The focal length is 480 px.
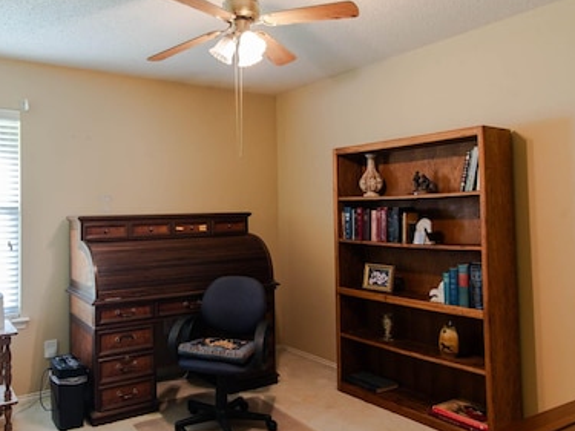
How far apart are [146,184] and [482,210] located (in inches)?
98.2

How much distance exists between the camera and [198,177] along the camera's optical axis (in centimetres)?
427

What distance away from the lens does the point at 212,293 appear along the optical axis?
3400 millimetres

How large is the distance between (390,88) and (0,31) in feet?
9.02

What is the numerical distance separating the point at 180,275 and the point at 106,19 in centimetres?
175

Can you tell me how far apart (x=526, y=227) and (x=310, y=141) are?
76.5 inches

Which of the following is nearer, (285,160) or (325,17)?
(325,17)

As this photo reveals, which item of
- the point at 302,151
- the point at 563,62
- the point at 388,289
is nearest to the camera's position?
the point at 563,62

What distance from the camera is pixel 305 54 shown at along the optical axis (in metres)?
3.57

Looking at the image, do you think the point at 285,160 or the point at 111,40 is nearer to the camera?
the point at 111,40

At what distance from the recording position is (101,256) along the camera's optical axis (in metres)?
3.07

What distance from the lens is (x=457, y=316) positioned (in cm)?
342

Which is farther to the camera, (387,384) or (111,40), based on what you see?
(387,384)

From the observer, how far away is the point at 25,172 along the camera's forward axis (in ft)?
10.9

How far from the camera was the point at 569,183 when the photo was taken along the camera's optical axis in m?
2.96

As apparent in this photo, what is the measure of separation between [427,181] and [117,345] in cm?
233

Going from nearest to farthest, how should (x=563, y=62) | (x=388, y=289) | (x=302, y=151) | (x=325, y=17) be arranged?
(x=325, y=17)
(x=563, y=62)
(x=388, y=289)
(x=302, y=151)

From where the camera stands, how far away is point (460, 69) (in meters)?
3.40

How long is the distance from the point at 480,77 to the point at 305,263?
210cm

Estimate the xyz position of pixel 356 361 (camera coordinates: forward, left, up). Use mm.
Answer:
(3941, -514, -1135)

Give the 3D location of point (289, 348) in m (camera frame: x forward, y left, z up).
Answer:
(4.73, 0.01, -1.28)

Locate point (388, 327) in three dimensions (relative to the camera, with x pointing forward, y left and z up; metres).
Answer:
(3.70, -0.71, -0.81)

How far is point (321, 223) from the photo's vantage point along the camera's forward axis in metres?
4.38
